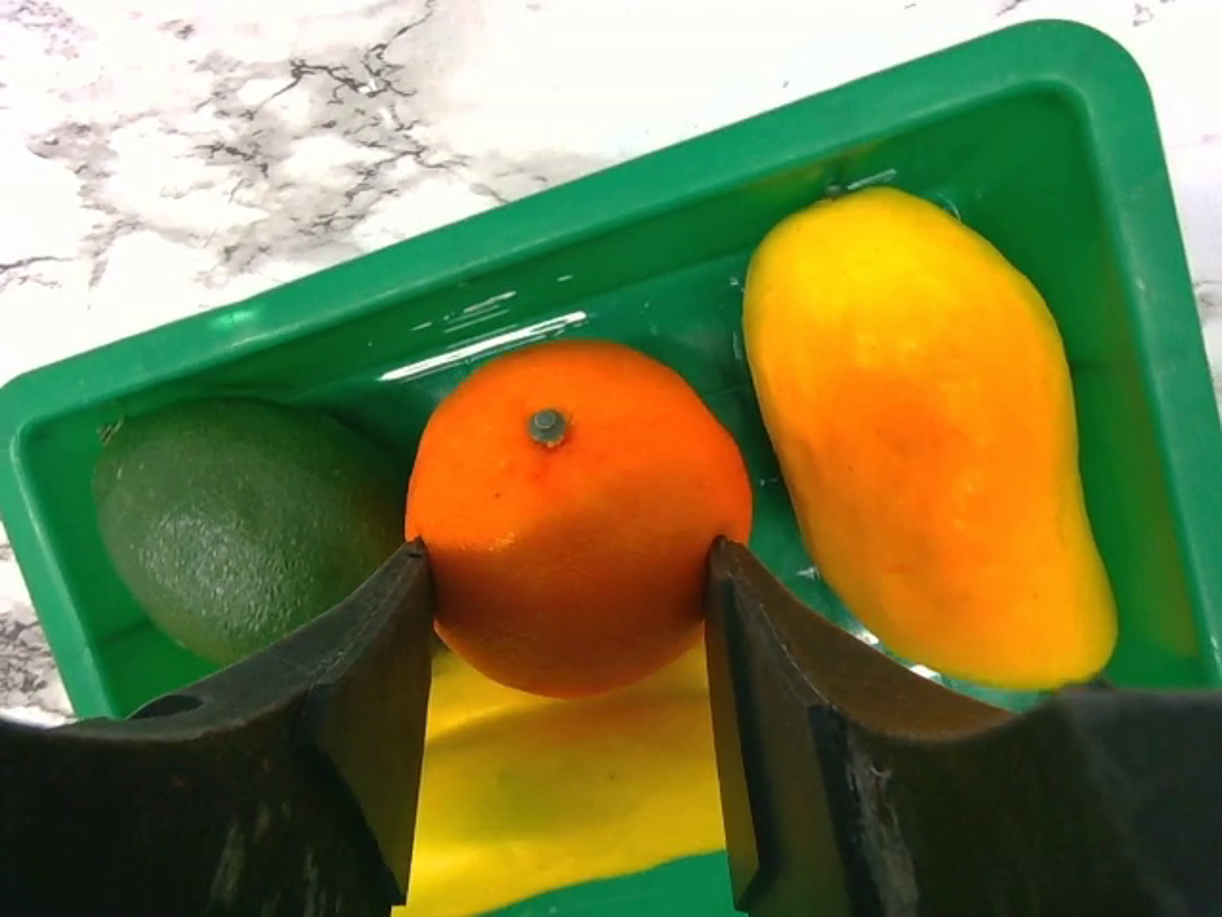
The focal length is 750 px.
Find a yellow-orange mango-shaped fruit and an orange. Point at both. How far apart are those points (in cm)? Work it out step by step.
Yellow-orange mango-shaped fruit: pixel (905, 354), depth ≈ 14.2 cm
Orange: pixel (579, 482), depth ≈ 13.2 cm
Difference across the image ≈ 6.6 cm
Depth difference = 14.2 - 13.2 = 1.0 cm
Straight-line distance = √(difference across the image² + depth difference²) = √(6.6² + 1.0²) = 6.7 cm
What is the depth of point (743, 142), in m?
0.14
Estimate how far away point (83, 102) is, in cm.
21.8
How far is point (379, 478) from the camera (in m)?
0.17
